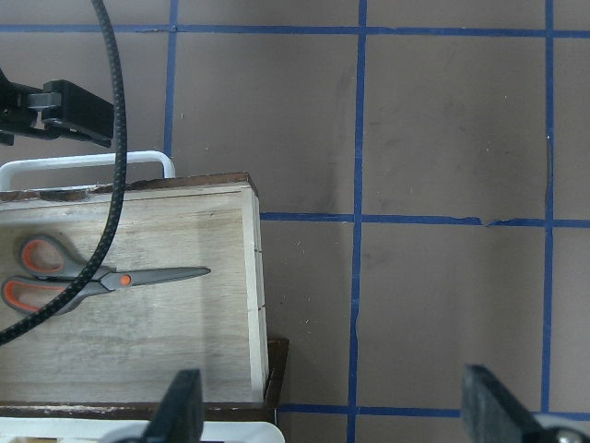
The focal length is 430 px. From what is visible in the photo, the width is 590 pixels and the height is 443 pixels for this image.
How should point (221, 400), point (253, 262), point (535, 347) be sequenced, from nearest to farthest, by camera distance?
point (253, 262) → point (221, 400) → point (535, 347)

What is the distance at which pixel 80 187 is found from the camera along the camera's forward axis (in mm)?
385

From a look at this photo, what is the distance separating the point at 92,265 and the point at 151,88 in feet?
1.035

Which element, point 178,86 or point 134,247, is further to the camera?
point 178,86

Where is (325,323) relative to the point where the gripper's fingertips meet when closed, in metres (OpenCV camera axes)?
(0.025, 0.068, 0.377)

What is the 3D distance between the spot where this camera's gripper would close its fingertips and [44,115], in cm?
25.3

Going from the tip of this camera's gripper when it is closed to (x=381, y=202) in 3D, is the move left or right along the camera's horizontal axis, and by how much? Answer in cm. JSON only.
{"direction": "right", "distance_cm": 9.5}

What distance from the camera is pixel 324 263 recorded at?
53.9 centimetres

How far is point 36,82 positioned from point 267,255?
37.5 cm

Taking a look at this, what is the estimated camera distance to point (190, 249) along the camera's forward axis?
424 mm

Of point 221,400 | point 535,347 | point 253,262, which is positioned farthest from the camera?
point 535,347

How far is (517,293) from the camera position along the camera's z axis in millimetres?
532

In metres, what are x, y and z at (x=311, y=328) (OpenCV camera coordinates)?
(0.019, 0.132, 0.538)

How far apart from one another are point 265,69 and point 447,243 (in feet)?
1.045

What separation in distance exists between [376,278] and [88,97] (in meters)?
0.375

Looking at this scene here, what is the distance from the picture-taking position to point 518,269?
0.533m

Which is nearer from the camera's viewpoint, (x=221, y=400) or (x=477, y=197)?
(x=221, y=400)

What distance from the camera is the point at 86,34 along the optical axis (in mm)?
552

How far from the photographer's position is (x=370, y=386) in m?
0.535

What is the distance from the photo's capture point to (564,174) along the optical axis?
534 mm

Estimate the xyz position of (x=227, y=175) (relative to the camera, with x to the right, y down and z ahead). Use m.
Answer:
(-0.059, -0.041, 0.368)

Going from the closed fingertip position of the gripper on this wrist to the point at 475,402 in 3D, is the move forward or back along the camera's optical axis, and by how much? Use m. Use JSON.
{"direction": "back", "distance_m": 0.026}

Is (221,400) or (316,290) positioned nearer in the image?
(221,400)

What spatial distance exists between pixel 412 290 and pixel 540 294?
0.521 feet

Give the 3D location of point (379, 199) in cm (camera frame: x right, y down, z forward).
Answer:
(10.5, -2.9, 53.9)

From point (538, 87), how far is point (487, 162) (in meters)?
0.116

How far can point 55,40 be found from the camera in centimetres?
55.3
